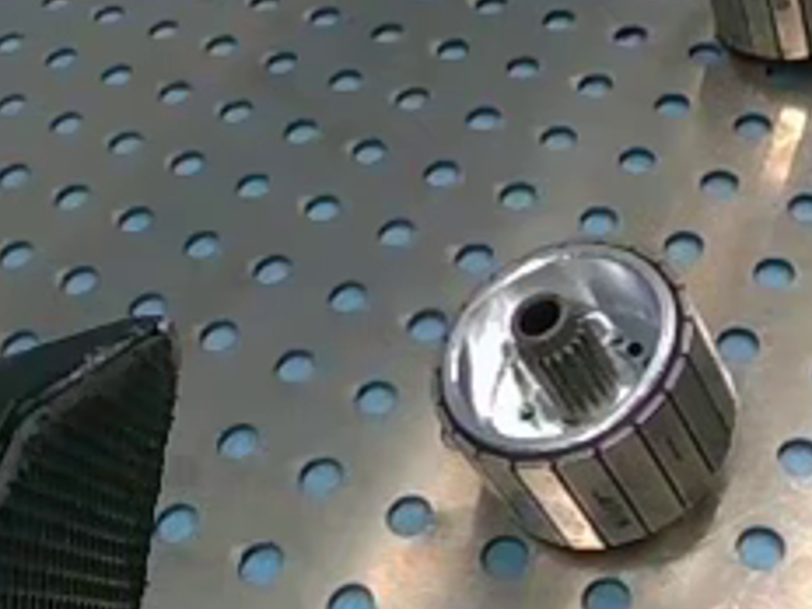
To grasp the metal roller at column 582, row 383, the gripper must open about 1.5 inches.
The metal roller at column 582, row 383 has a depth from the camera of 7.7 inches.
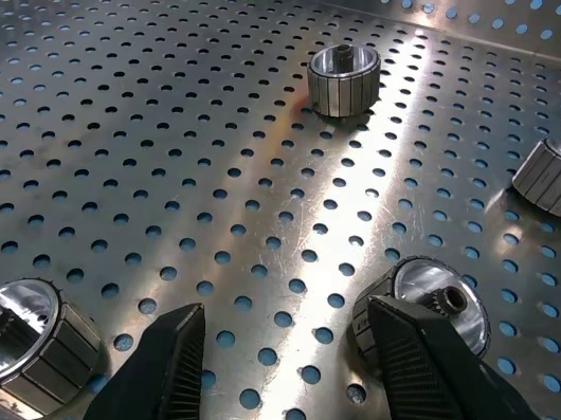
The metal roller at column 344, row 73 has a depth from the camera of 8.0 inches.
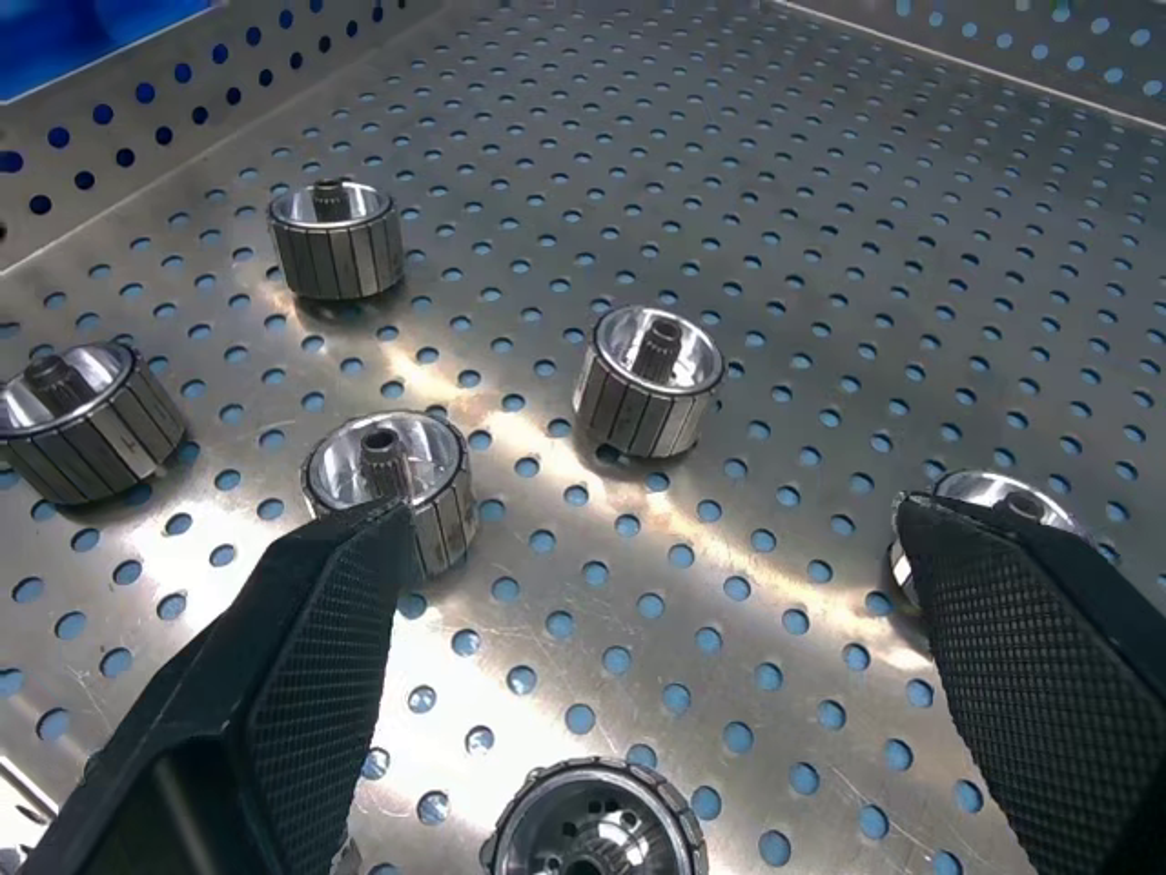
The metal roller at column 92, row 423 has a depth from the camera of 6.3 inches.
